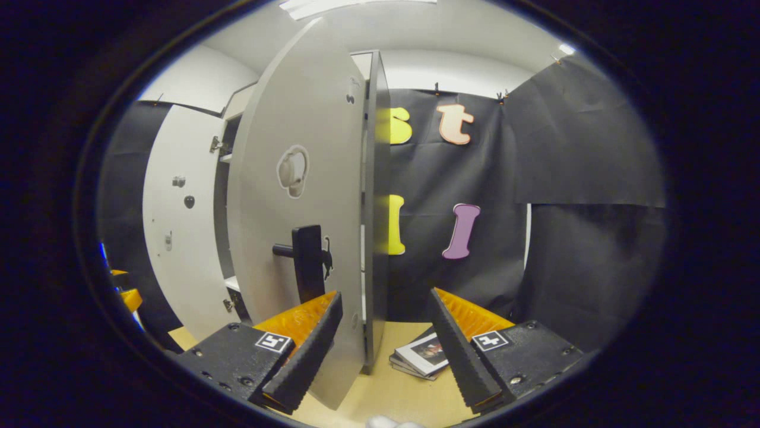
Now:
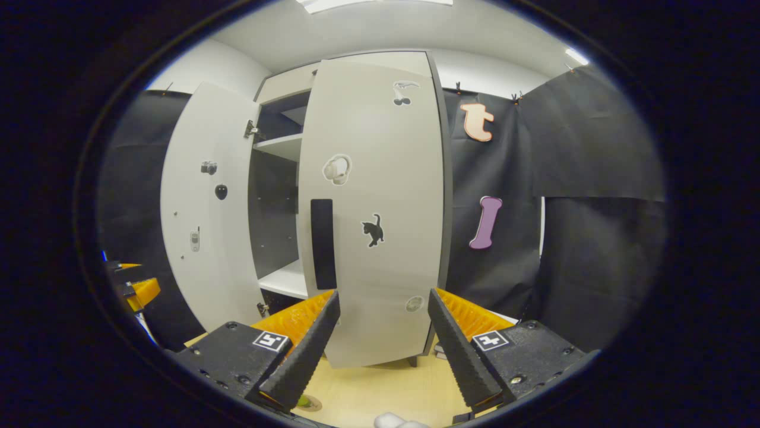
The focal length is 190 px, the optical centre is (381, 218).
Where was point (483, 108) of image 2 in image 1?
[461, 109]
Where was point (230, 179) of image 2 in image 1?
[197, 191]
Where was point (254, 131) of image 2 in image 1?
[219, 145]
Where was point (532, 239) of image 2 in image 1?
[516, 249]
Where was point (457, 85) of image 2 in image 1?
[435, 86]
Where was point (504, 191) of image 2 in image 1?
[484, 197]
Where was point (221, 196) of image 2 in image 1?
[189, 205]
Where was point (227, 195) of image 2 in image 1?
[194, 205]
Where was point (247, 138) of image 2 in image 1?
[212, 153]
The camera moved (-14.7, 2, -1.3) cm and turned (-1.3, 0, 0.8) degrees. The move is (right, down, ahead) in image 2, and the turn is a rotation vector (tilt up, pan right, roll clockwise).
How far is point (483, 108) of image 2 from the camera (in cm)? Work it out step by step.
Match in image 1: (461, 109)
Lens distortion: too large to triangulate
Depth by eye ≈ 76.5 cm
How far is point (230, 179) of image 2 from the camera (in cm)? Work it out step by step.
Match in image 1: (197, 191)
Lens distortion: too large to triangulate
Depth by eye ≈ 34.5 cm
